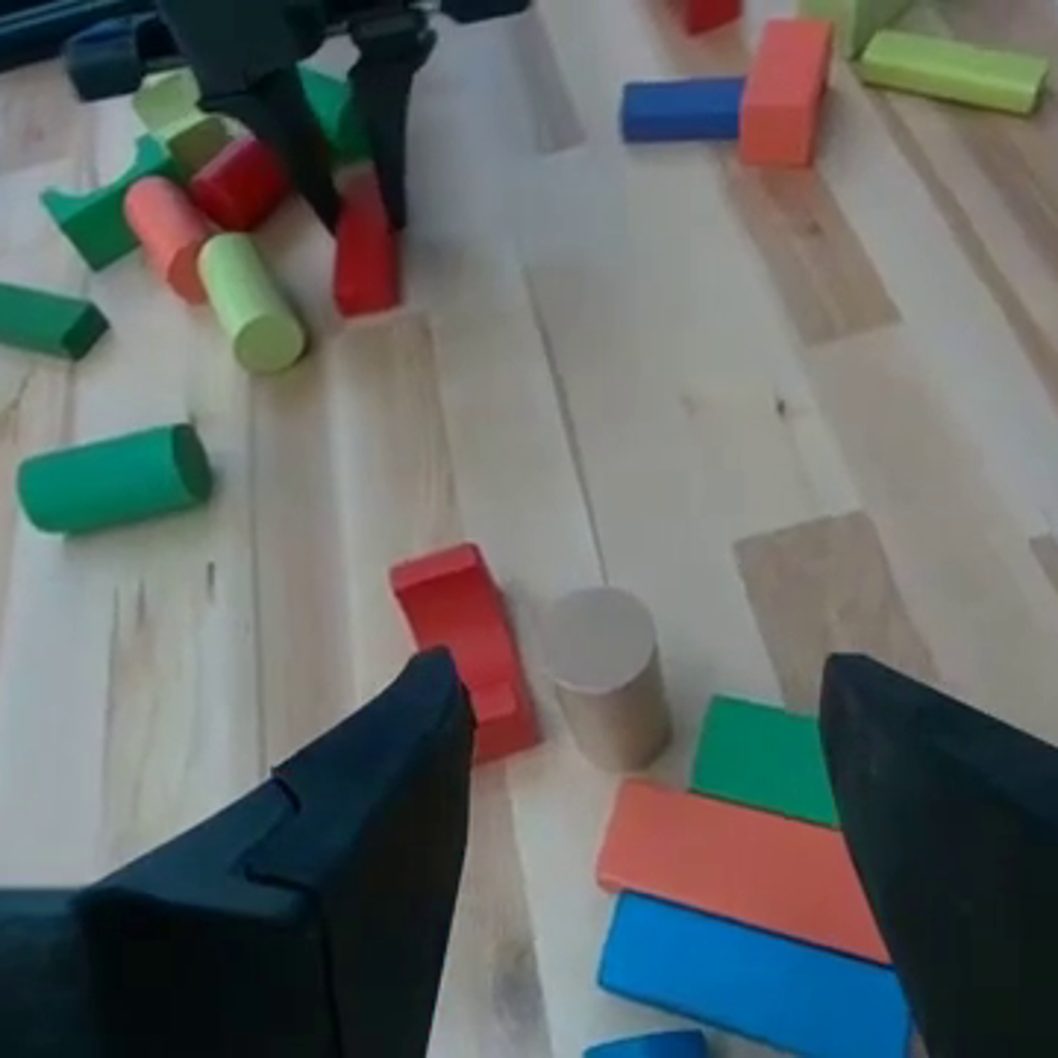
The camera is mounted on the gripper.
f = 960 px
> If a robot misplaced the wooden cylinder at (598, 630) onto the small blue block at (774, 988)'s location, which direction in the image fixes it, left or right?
left
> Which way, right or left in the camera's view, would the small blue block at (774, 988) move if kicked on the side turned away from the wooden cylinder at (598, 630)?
left
